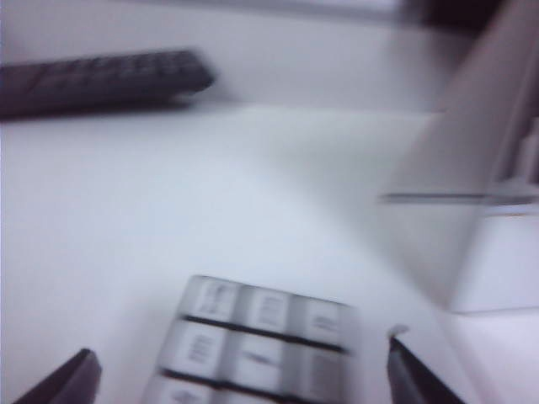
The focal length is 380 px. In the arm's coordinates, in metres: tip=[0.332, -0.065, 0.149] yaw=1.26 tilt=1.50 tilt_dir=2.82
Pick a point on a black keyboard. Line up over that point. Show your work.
Black keyboard: at (36, 87)
Going straight down, the gripper lands at: (234, 401)
Gap right in the picture ≈ -0.187 m
Gap up in the picture ≈ 0.256 m
Picture right, in the arm's axes = (cos(yaw), sin(yaw)) = (cos(1.26), sin(1.26)) = (0.306, 0.952)
Picture up, in the arm's axes = (-sin(yaw), cos(yaw)) = (-0.952, 0.306)
Move = gap right * picture right + gap up * picture up = -0.187 * (0.306, 0.952) + 0.256 * (-0.952, 0.306) = (-0.301, -0.100) m
New position = tip + move = (0.332, -0.065) + (-0.301, -0.100) = (0.031, -0.165) m
Length of the move = sqrt((-0.301)^2 + (-0.100)^2) = 0.317 m
Lined up before moving (within 0.02 m)? 0.317 >= 0.02, so no
